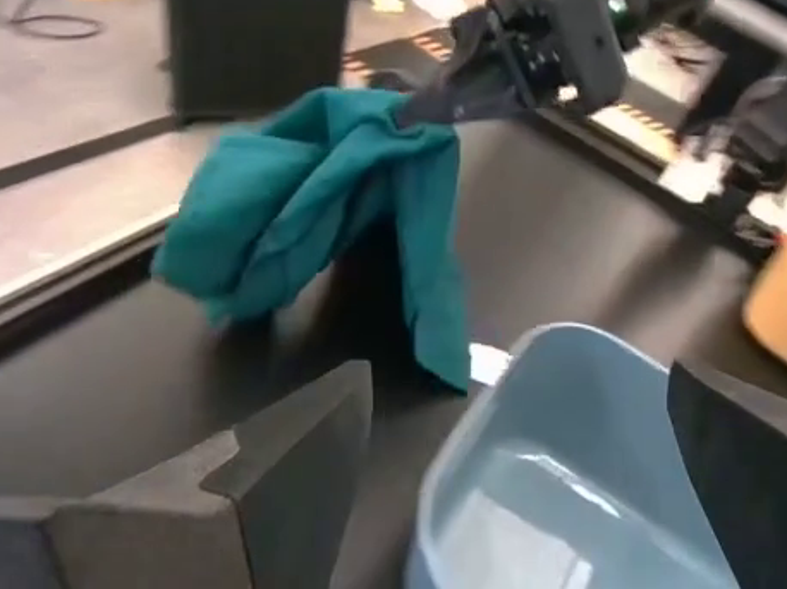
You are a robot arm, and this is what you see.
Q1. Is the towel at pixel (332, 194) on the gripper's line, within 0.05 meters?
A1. no

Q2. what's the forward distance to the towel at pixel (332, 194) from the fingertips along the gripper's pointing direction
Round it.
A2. 0.23 meters

